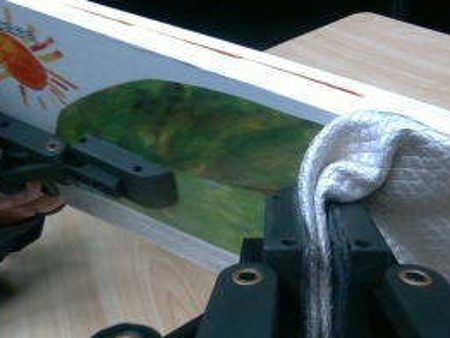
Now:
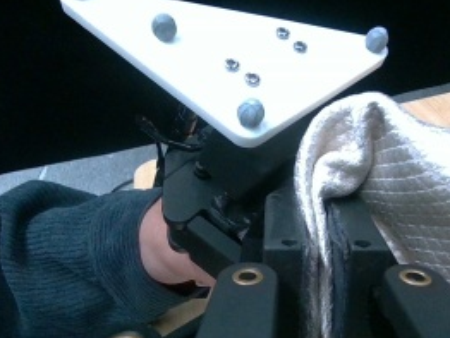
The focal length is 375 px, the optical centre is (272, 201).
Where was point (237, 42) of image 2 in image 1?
out of view
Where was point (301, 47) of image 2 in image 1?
out of view
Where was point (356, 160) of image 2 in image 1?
moved
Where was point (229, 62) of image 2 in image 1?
out of view
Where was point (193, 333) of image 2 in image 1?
on the gripper
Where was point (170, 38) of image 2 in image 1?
out of view
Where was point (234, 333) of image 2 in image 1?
on the gripper
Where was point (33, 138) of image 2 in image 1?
out of view
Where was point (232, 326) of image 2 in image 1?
on the gripper
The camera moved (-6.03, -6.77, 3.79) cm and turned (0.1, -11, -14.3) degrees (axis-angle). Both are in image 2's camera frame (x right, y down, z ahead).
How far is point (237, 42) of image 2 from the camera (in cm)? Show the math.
Match in image 1: out of view, so can't triangulate
Depth ≈ 9.8 cm
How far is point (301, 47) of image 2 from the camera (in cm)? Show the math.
Match in image 1: out of view, so can't triangulate
Depth ≈ 10.1 cm
